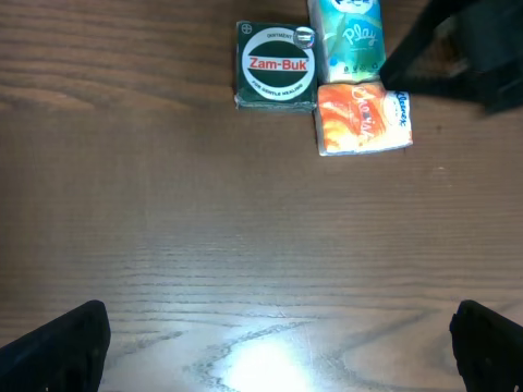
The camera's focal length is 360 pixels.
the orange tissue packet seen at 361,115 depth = 11 in
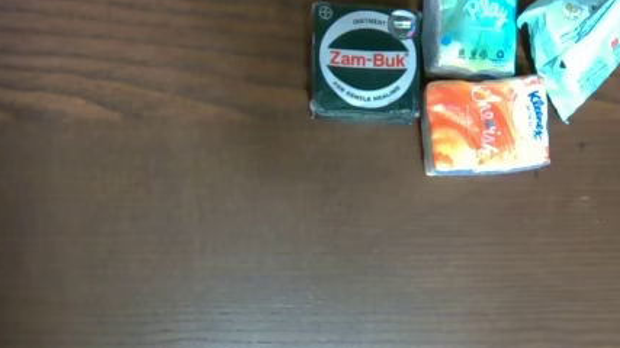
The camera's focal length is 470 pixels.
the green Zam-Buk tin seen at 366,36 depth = 11 in
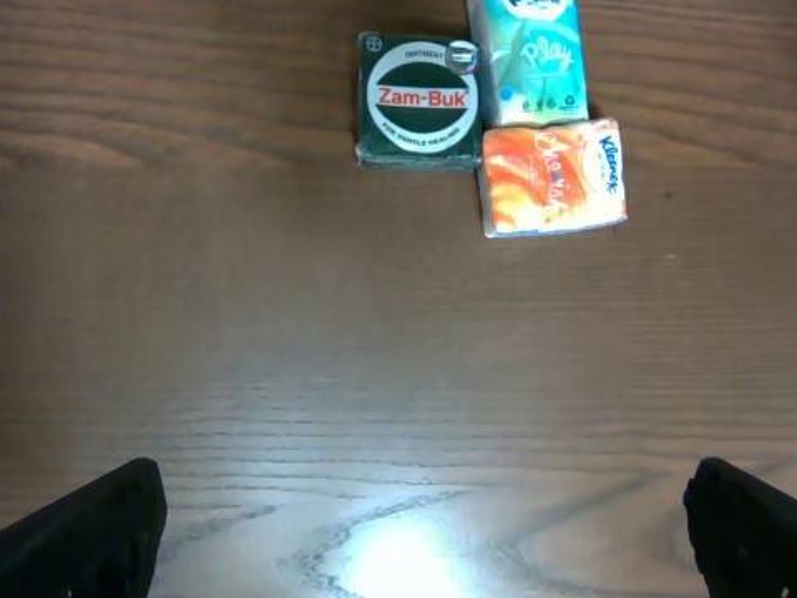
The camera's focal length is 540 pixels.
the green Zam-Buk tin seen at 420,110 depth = 11 in
